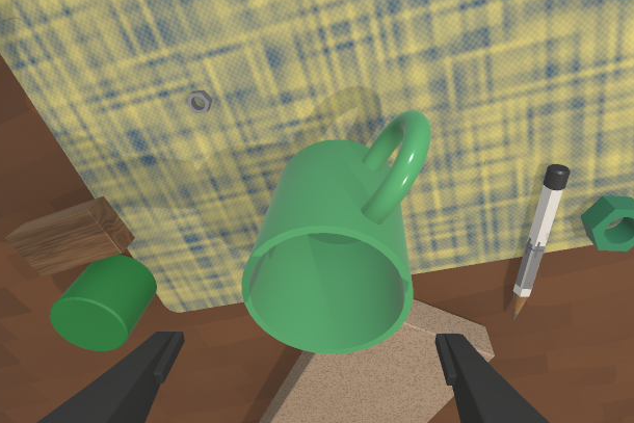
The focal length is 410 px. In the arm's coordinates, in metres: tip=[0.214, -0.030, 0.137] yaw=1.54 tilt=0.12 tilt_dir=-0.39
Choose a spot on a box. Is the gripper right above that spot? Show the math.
Box: pixel (365, 393)
Where the gripper would land: (332, 185)
Offset right in the picture ≈ 0.022 m
Offset up in the picture ≈ -0.144 m
Picture right, in the arm's axes = (cos(yaw), sin(yaw)) = (cos(1.54), sin(1.54)) = (0.031, 1.000)
Picture up, in the arm's axes = (-sin(yaw), cos(yaw)) = (-1.000, 0.031)
Move = offset right * picture right + offset up * picture up = 0.022 * (0.031, 1.000) + (-0.144) * (-1.000, 0.031) = (0.145, 0.018) m
Target = tip + move = (0.214, -0.030) + (0.145, 0.018) = (0.359, -0.012) m
Distance to move = sqrt(0.145^2 + 0.018^2) = 0.146 m
Lined up (within 0.02 m)? 0.146 >= 0.02, so no
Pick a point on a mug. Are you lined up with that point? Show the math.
Mug: pixel (337, 270)
Where the gripper would land: (332, 185)
Offset right in the picture ≈ 0.004 m
Offset up in the picture ≈ -0.038 m
Picture right, in the arm's axes = (cos(yaw), sin(yaw)) = (cos(1.54), sin(1.54)) = (0.031, 1.000)
Picture up, in the arm's axes = (-sin(yaw), cos(yaw)) = (-1.000, 0.031)
Move = offset right * picture right + offset up * picture up = 0.004 * (0.031, 1.000) + (-0.038) * (-1.000, 0.031) = (0.038, 0.003) m
Target = tip + move = (0.214, -0.030) + (0.038, 0.003) = (0.252, -0.027) m
Distance to move = sqrt(0.038^2 + 0.003^2) = 0.038 m
Lined up (within 0.02 m)? 0.038 >= 0.02, so no
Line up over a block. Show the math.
Block: pixel (72, 237)
Where the gripper would land: (332, 185)
Offset right in the picture ≈ -0.143 m
Offset up in the picture ≈ -0.030 m
Picture right, in the arm's axes = (cos(yaw), sin(yaw)) = (cos(1.54), sin(1.54)) = (0.031, 1.000)
Picture up, in the arm's axes = (-sin(yaw), cos(yaw)) = (-1.000, 0.031)
Move = offset right * picture right + offset up * picture up = -0.143 * (0.031, 1.000) + (-0.030) * (-1.000, 0.031) = (0.026, -0.144) m
Target = tip + move = (0.214, -0.030) + (0.026, -0.144) = (0.240, -0.174) m
Distance to move = sqrt(0.026^2 + (-0.144)^2) = 0.146 m
Lined up before moving (within 0.02 m)? 0.146 >= 0.02, so no
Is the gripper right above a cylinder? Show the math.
Cylinder: pixel (104, 303)
Where the gripper would land: (332, 185)
Offset right in the picture ≈ -0.120 m
Offset up in the picture ≈ -0.058 m
Picture right, in the arm's axes = (cos(yaw), sin(yaw)) = (cos(1.54), sin(1.54)) = (0.031, 1.000)
Picture up, in the arm's axes = (-sin(yaw), cos(yaw)) = (-1.000, 0.031)
Move = offset right * picture right + offset up * picture up = -0.120 * (0.031, 1.000) + (-0.058) * (-1.000, 0.031) = (0.054, -0.122) m
Target = tip + move = (0.214, -0.030) + (0.054, -0.122) = (0.268, -0.152) m
Distance to move = sqrt(0.054^2 + (-0.122)^2) = 0.133 m
Lined up (within 0.02 m)? 0.133 >= 0.02, so no
